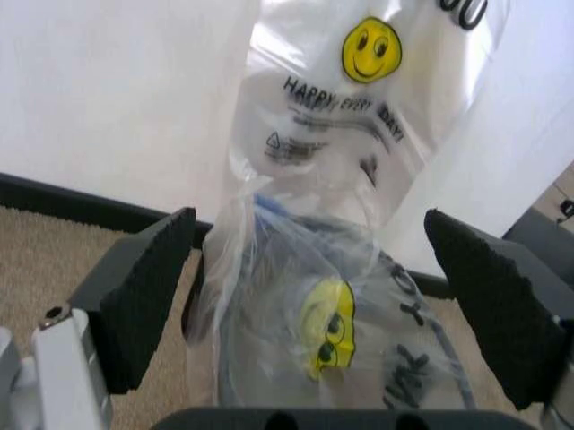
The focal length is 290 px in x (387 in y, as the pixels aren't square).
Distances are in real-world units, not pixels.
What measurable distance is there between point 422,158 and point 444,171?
18.6cm

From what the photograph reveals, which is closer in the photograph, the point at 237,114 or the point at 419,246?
the point at 237,114

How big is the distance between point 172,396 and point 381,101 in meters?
0.436

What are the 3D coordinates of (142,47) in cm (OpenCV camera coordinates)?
(-18.0, -16.0, 36.1)

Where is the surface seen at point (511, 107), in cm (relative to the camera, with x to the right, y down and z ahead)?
(37.7, -13.8, 48.0)

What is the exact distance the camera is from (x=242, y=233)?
0.235m

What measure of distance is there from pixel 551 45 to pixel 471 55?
8.57 inches

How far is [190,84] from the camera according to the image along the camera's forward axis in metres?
0.392

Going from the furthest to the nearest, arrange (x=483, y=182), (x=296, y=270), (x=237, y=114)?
(x=483, y=182) → (x=237, y=114) → (x=296, y=270)

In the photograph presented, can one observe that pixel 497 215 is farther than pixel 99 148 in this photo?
Yes

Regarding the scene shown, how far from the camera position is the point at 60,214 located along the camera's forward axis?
1.552 feet

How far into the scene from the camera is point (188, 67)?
38.1 cm

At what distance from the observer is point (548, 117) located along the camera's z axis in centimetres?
50.2

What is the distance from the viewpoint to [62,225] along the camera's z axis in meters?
0.473

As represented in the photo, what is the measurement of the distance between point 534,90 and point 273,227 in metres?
0.494

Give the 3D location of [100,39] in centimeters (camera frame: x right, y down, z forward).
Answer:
(-22.6, -16.3, 35.1)

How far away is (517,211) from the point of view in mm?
625

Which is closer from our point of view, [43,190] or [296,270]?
[296,270]

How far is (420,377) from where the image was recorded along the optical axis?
25.6 centimetres

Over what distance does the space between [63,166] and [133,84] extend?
16.1 cm

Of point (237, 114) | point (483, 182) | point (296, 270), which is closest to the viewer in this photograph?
point (296, 270)

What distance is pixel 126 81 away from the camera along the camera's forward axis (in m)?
0.380

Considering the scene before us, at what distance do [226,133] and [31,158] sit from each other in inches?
11.22
